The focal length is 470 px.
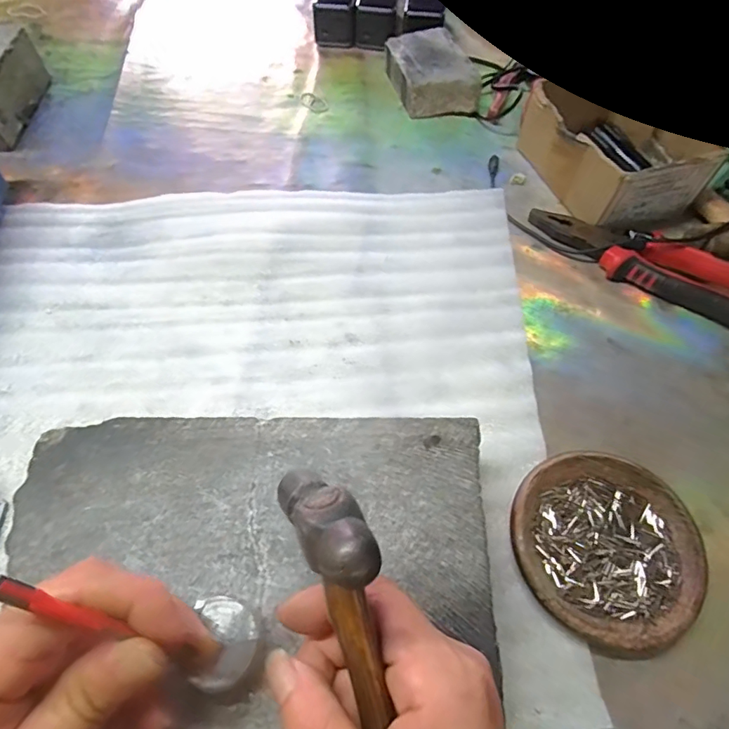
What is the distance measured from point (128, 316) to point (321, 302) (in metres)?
0.157

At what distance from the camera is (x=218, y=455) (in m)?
0.260

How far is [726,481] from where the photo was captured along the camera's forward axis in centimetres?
32.9

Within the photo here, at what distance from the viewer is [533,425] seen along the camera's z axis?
0.340 metres

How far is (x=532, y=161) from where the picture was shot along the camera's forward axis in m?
0.518

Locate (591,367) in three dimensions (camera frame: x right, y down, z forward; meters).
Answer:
(0.181, 0.003, 0.372)

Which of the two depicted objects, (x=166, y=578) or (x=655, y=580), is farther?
(x=655, y=580)

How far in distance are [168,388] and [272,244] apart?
0.515ft

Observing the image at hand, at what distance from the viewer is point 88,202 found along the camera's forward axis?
1.487ft

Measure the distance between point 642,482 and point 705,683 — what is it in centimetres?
11.2

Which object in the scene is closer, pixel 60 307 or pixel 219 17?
pixel 60 307

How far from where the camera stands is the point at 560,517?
0.979 feet

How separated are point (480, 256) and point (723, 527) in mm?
273

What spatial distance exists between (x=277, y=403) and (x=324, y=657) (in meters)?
0.185

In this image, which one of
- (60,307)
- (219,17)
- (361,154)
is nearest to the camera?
(60,307)

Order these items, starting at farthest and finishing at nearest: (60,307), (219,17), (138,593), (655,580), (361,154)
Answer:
(219,17)
(361,154)
(60,307)
(655,580)
(138,593)

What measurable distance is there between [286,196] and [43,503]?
1.074 feet

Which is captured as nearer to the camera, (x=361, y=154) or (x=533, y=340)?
(x=533, y=340)

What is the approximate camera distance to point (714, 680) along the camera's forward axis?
0.860 feet

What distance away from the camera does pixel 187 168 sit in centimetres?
49.0

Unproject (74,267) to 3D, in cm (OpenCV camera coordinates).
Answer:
(-25.1, -8.4, 40.4)

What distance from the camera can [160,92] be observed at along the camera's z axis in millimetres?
579

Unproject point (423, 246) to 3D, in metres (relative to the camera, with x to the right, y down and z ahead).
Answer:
(0.054, -0.109, 0.433)
